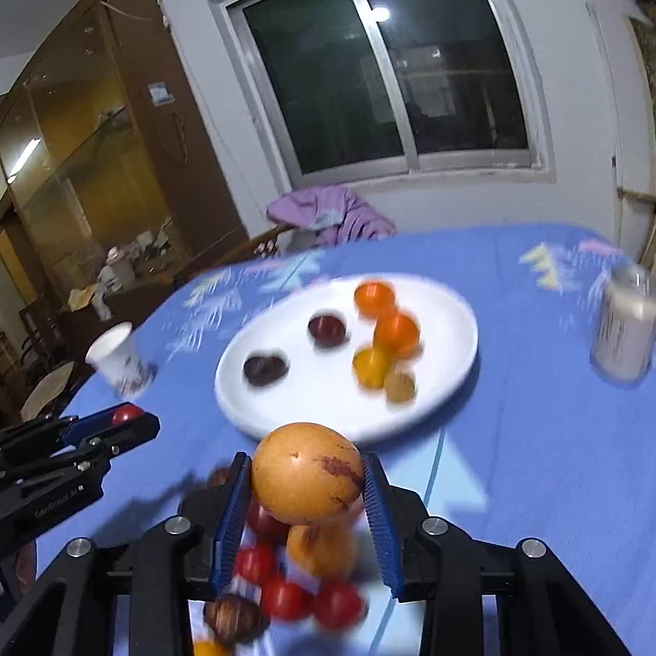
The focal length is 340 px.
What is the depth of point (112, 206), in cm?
121.1
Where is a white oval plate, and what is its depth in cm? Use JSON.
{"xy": [319, 389], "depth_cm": 32.0}
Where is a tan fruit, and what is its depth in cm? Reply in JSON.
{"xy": [307, 473], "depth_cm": 11.0}
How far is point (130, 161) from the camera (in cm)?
101.2
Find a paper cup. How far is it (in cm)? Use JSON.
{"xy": [113, 354], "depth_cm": 38.0}
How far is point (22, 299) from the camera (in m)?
3.100
